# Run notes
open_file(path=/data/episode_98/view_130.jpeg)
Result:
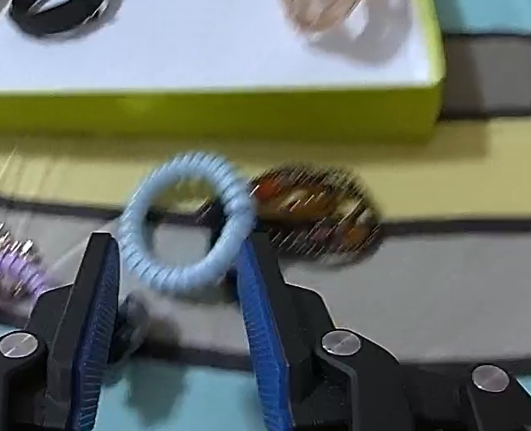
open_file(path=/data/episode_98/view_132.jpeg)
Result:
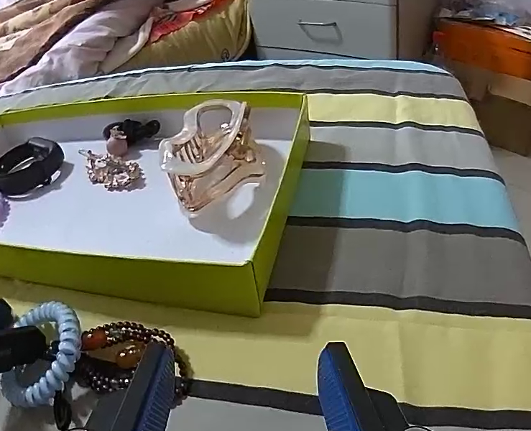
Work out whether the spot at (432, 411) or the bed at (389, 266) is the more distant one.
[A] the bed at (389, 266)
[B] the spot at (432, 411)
A
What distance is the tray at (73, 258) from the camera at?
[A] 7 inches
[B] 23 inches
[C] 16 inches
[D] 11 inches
A
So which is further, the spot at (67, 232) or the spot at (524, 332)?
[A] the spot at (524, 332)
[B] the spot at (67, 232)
B
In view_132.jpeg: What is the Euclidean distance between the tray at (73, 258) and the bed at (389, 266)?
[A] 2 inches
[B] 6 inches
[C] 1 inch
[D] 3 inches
B
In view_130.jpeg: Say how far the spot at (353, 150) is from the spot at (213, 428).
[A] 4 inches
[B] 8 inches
A
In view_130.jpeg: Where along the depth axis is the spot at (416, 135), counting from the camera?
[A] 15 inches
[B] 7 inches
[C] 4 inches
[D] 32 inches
B
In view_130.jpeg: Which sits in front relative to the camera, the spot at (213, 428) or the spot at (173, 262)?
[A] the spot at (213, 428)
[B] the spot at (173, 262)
A
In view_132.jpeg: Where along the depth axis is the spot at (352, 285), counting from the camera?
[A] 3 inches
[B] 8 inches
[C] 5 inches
B
